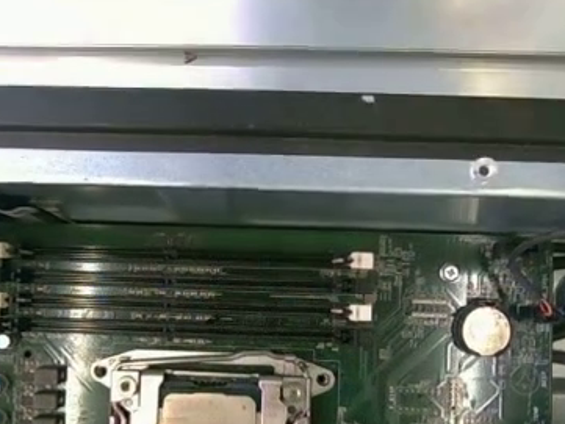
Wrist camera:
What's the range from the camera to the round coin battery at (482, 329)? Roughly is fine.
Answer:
26 centimeters.
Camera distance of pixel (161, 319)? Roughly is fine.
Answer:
26 centimeters.
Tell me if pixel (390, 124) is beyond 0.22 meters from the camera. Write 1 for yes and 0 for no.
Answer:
0
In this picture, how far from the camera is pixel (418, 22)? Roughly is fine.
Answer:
31 centimeters.
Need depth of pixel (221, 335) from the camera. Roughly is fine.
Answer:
26 centimeters.
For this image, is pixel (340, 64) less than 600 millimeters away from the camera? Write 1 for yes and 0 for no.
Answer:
1
